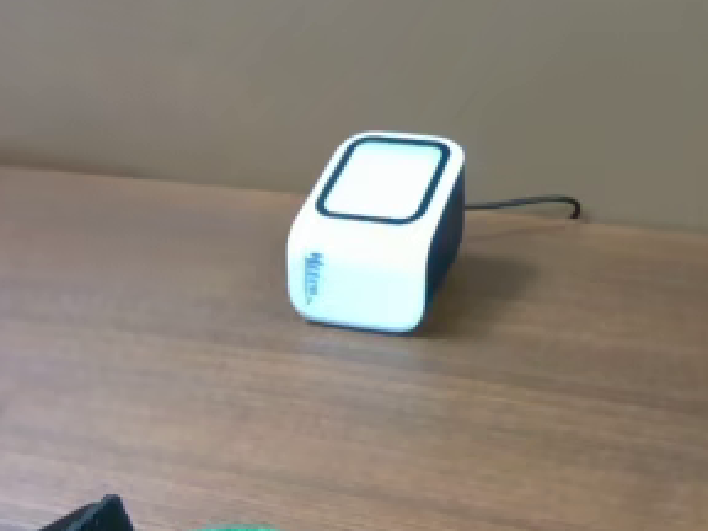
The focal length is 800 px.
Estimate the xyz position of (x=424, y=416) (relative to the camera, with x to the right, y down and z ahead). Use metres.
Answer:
(0.038, 0.078, 0.415)

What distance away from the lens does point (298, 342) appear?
490 millimetres

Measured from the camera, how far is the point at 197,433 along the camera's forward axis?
1.390 feet

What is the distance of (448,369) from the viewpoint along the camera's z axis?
449 mm

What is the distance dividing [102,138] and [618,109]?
469 mm

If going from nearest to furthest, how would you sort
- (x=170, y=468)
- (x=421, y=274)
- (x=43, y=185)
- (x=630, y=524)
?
(x=630, y=524), (x=170, y=468), (x=421, y=274), (x=43, y=185)

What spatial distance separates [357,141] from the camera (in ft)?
1.79

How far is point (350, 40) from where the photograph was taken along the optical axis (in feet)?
2.09

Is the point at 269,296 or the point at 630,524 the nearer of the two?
the point at 630,524

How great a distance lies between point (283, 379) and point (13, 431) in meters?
0.13

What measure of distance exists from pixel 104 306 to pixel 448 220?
23.0cm

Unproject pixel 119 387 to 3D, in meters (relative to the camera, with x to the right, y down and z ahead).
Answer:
(-0.124, 0.066, 0.471)

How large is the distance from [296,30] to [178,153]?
0.17 m

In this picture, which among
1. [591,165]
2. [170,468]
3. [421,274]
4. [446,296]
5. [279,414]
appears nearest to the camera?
[170,468]

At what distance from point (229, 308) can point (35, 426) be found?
0.436 feet

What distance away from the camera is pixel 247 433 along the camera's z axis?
1.373ft

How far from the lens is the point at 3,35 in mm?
772

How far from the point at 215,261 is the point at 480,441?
27.9 centimetres

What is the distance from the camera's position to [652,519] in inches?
12.99

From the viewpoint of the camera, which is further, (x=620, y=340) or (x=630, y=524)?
(x=620, y=340)

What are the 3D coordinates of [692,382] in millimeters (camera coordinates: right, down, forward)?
(185, 65, 413)

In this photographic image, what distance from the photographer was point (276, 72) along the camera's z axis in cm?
67.6

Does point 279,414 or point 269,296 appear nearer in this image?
point 279,414
